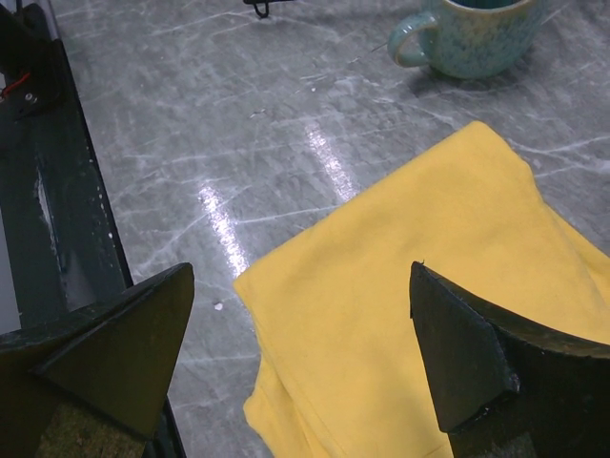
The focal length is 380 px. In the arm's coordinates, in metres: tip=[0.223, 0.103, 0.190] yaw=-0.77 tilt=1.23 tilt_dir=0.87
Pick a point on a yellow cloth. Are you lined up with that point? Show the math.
Yellow cloth: at (341, 388)
Spot straight below the gripper: (343, 318)
Offset right in the picture ≈ -0.003 m
Offset up in the picture ≈ -0.052 m
Picture right, in the arm's axes = (cos(yaw), sin(yaw)) = (cos(-0.77), sin(-0.77)) = (0.718, -0.696)
Picture up, in the arm's axes = (-sin(yaw), cos(yaw)) = (0.696, 0.718)
Move = offset right × picture right + offset up × picture up = -0.003 × (0.718, -0.696) + (-0.052) × (0.696, 0.718) = (-0.038, -0.035) m
Goal = tip + move = (0.223, 0.103) + (-0.038, -0.035) = (0.185, 0.068) m
Length of the move = √((-0.038)² + (-0.035)²) = 0.052 m
Lined up (within 0.02 m)? 0.052 ≥ 0.02, so no
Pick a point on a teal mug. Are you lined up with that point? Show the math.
Teal mug: at (471, 38)
Spot straight below the gripper: (343, 318)
Offset right in the picture ≈ 0.118 m
Offset up in the picture ≈ 0.223 m
Picture right, in the arm's axes = (cos(yaw), sin(yaw)) = (cos(-0.77), sin(-0.77)) = (0.718, -0.696)
Picture up, in the arm's axes = (-sin(yaw), cos(yaw)) = (0.696, 0.718)
Move = offset right × picture right + offset up × picture up = 0.118 × (0.718, -0.696) + 0.223 × (0.696, 0.718) = (0.240, 0.078) m
Goal = tip + move = (0.223, 0.103) + (0.240, 0.078) = (0.463, 0.181) m
Length of the move = √(0.240² + 0.078²) = 0.252 m
Lined up (within 0.02 m)? 0.252 ≥ 0.02, so no
